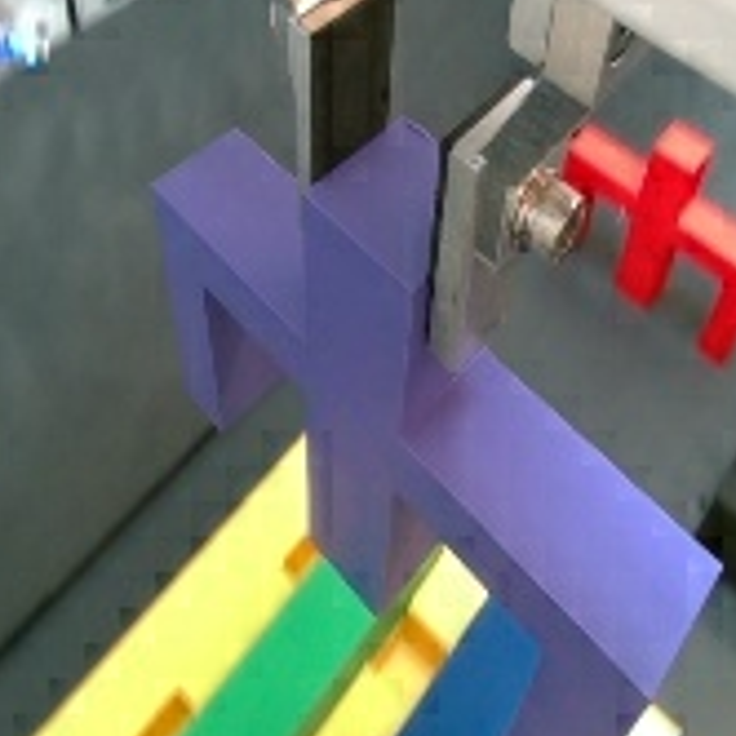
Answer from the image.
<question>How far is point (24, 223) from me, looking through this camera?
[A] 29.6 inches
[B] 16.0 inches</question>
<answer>B</answer>
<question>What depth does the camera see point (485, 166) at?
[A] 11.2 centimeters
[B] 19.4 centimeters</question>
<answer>A</answer>
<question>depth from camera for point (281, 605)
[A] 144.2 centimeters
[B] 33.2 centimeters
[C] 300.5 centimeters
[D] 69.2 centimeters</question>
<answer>B</answer>
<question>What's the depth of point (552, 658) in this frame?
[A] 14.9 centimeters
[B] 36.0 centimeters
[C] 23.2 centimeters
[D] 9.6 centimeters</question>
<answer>A</answer>
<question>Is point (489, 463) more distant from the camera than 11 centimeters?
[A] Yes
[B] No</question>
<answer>A</answer>
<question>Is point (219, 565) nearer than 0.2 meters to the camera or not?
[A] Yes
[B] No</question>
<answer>B</answer>
